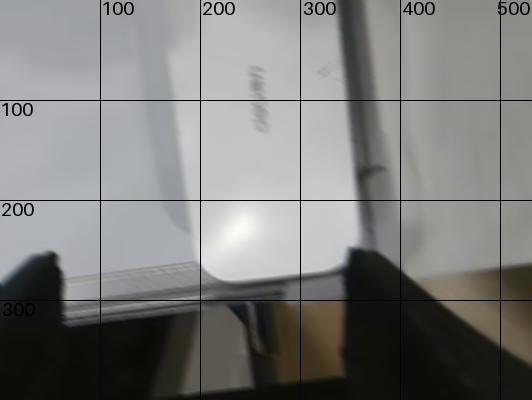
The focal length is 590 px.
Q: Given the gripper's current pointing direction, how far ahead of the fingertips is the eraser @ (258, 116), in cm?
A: 9.6 centimetres in the pointing direction.
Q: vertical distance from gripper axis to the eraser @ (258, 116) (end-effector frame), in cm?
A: 0.3 centimetres up in the wrist view.
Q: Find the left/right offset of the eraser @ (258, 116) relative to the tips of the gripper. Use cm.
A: Best guess: 2.2 centimetres right.
